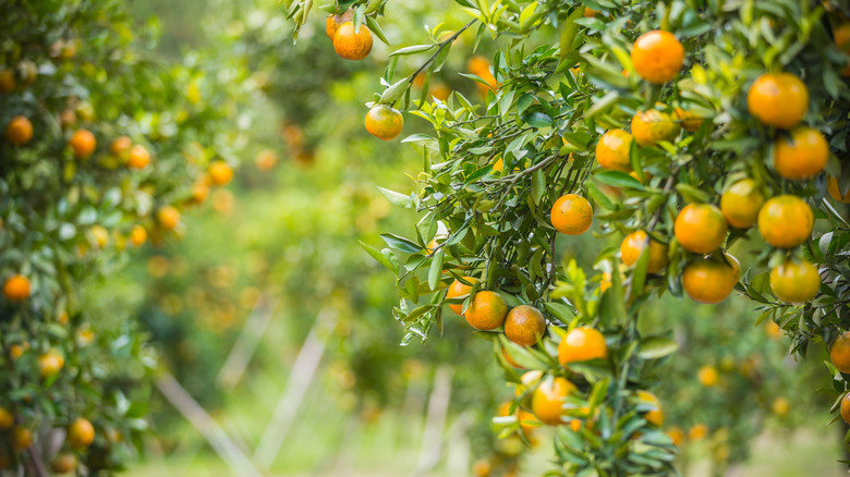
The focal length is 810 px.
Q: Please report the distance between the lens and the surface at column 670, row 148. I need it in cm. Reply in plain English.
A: Somewhere near 90.2 cm.
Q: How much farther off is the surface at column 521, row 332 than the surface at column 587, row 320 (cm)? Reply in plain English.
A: The surface at column 521, row 332 is farther by 16.5 cm.
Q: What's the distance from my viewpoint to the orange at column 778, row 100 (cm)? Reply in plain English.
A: It's about 81.5 cm away.
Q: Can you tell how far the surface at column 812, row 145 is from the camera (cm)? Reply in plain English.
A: Maybe 83.6 cm.
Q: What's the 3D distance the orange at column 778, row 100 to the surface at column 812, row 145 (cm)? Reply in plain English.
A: roughly 6.5 cm
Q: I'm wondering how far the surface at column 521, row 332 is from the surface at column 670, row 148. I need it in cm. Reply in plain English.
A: 32.1 cm
